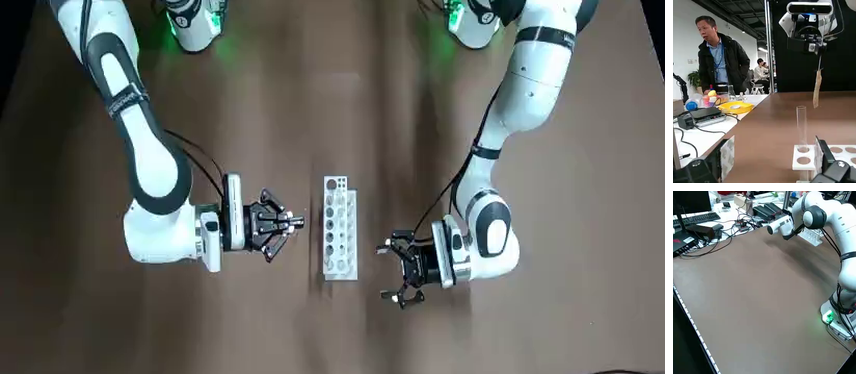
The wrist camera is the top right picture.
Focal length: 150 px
In gripper-forward terms, how far away is the upright test tube located at 802,123 from the tips (millimetres)? Roughly is fine.
Approx. 130 millimetres
In gripper-forward terms, how far away is the white rack located at 840,157 from the tips (millimetres)? Roughly is fine.
Approx. 91 millimetres
In gripper-forward terms, how far away is the test tube brush located at 817,87 from the tips (millimetres)? Roughly is fine.
Approx. 335 millimetres
